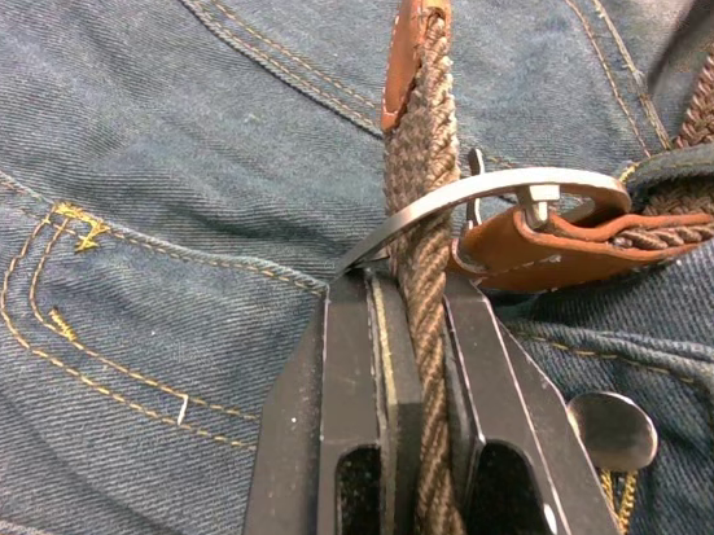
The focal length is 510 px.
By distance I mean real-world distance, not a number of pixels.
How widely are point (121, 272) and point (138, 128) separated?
0.156 ft

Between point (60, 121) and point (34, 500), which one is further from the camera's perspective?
point (60, 121)

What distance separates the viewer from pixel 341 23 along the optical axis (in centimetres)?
17.7

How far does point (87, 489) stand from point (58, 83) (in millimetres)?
113

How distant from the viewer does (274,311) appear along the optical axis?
116 mm

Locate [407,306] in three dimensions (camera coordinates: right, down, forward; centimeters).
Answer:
(0.7, 0.5, 7.1)

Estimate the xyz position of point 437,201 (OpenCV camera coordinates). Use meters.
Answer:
(0.011, -0.009, 0.069)

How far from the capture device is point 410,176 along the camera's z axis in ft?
0.261

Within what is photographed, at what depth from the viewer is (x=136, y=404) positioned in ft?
0.349

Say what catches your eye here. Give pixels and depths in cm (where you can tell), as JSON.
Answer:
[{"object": "silver metal buckle", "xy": [508, 194]}, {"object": "brown braided belt", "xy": [420, 182], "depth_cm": 7.5}]

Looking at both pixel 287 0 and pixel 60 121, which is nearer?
pixel 60 121

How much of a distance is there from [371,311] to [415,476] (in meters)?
0.022

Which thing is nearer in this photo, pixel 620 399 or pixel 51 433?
pixel 620 399

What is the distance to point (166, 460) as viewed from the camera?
0.103m

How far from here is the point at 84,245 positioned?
4.91 inches

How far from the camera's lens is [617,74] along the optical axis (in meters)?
0.163

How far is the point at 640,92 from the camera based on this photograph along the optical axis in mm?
158

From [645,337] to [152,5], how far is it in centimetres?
17.0
